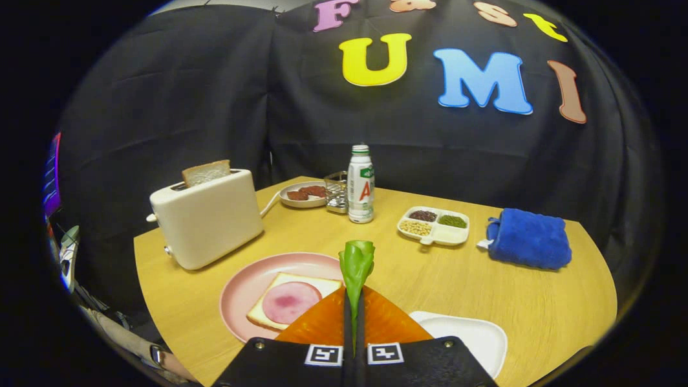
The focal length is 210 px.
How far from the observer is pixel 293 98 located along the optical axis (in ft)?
2.888

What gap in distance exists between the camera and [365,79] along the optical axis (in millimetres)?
704

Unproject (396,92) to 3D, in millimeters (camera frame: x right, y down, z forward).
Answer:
(179, -420, 665)

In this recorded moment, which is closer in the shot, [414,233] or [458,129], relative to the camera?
[414,233]

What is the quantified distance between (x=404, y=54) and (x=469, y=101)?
12.16 inches

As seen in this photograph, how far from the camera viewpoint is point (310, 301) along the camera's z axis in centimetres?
23.4

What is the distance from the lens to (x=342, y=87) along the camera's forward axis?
29.75 inches

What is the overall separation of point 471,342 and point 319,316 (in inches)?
8.56

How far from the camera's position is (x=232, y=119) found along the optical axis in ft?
2.763

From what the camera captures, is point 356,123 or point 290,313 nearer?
point 290,313

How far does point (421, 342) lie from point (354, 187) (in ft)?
1.397

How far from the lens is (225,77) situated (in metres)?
0.734

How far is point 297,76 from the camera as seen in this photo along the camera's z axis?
83.5cm

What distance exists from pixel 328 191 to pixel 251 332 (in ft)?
1.414

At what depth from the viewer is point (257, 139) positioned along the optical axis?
0.980 meters

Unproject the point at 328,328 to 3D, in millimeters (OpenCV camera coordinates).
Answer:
(-9, 75, 83)
